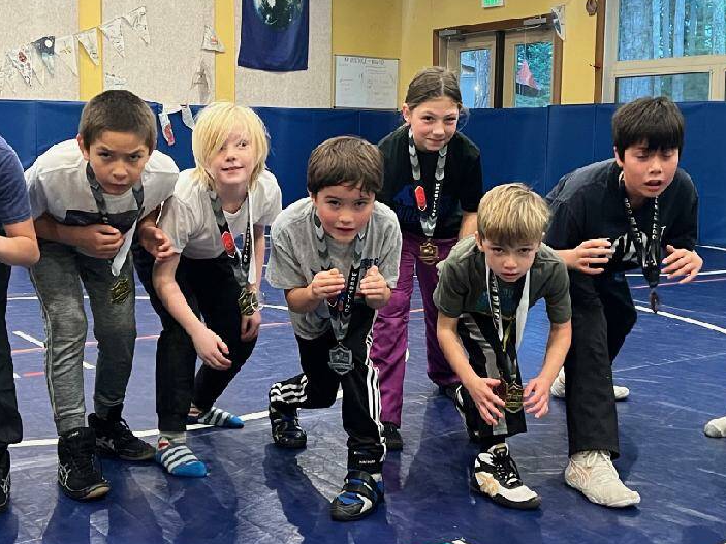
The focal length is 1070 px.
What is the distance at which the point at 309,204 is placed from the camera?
314 cm

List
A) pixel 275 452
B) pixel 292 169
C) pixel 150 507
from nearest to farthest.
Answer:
pixel 150 507, pixel 275 452, pixel 292 169

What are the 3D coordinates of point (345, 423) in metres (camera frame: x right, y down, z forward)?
(-0.05, 0.44, 3.10)

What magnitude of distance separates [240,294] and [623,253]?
1237 millimetres

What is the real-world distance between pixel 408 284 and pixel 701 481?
45.3 inches

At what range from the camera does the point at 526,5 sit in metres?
12.9

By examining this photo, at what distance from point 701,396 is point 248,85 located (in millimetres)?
9977

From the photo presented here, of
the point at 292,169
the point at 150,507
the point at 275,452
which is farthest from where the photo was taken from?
the point at 292,169

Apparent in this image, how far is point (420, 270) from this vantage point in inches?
161

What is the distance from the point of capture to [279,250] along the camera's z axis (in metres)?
3.09

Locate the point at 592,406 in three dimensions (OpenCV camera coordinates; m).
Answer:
(0.68, 0.40, 3.28)

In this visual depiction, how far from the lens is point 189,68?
12.8m

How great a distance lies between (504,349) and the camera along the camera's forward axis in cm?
311

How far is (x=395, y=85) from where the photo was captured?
1499cm

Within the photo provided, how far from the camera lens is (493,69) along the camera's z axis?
13.8 metres

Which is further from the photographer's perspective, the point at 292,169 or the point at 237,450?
the point at 292,169

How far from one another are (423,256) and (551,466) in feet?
3.00

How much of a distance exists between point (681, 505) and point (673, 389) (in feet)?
4.77

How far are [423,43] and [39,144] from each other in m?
5.60

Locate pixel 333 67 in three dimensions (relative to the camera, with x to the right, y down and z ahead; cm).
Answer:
(-41, -272, 1433)

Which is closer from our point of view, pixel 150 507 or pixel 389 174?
pixel 150 507

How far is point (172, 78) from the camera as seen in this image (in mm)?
12696
